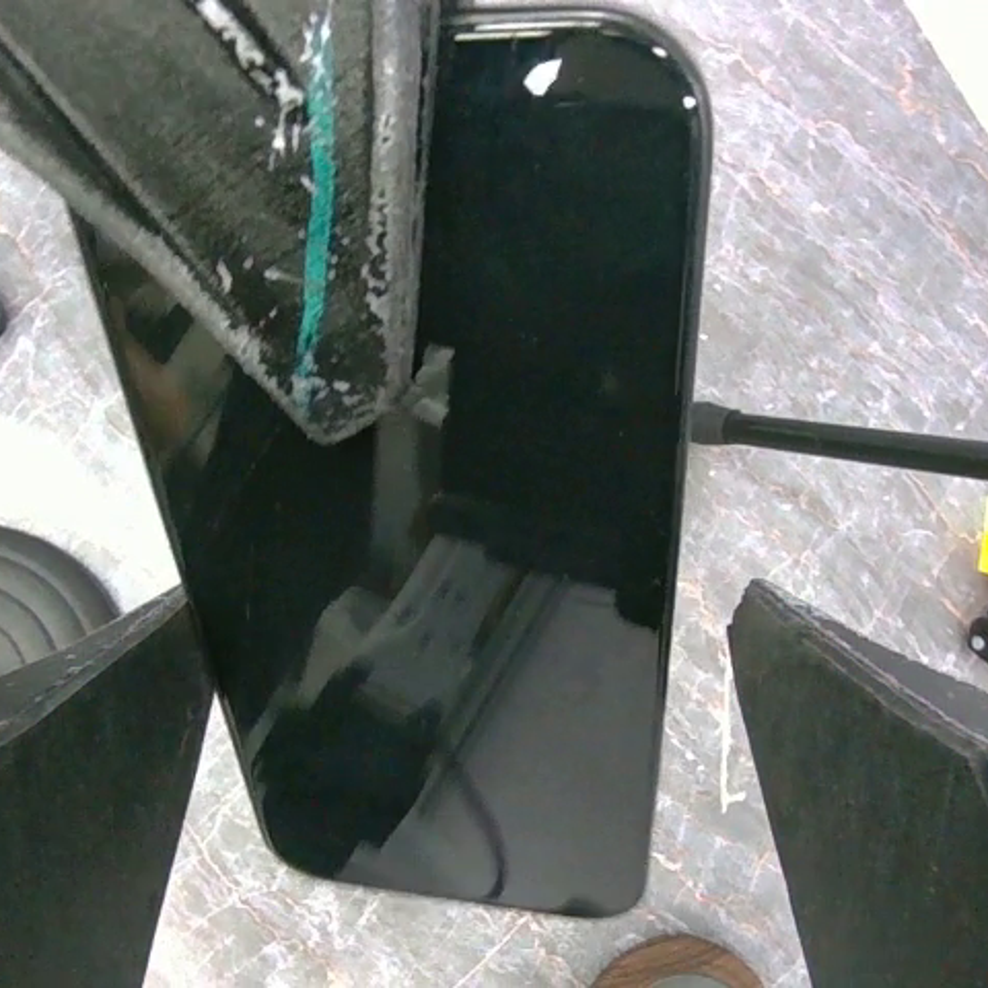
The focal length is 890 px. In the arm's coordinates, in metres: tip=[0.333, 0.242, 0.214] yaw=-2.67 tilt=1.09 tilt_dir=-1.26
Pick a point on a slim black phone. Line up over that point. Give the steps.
Slim black phone: pixel (431, 565)
Going straight down, the gripper lands at: (474, 596)
Error right in the picture ~ -0.015 m
Error up in the picture ~ 0.002 m
Picture right, in the arm's axes = (cos(yaw), sin(yaw)) = (cos(-2.67), sin(-2.67)) = (-0.891, -0.454)
Picture up, in the arm's axes = (-sin(yaw), cos(yaw)) = (0.454, -0.891)
Move = error right * picture right + error up * picture up = -0.015 * (-0.891, -0.454) + 0.002 * (0.454, -0.891) = (0.014, 0.005) m
Target = tip + move = (0.333, 0.242) + (0.014, 0.005) = (0.347, 0.247) m
Length of the move = sqrt(0.014**2 + 0.005**2) = 0.015 m
Already lined up (within 0.02 m)? 0.015 < 0.02, so yes
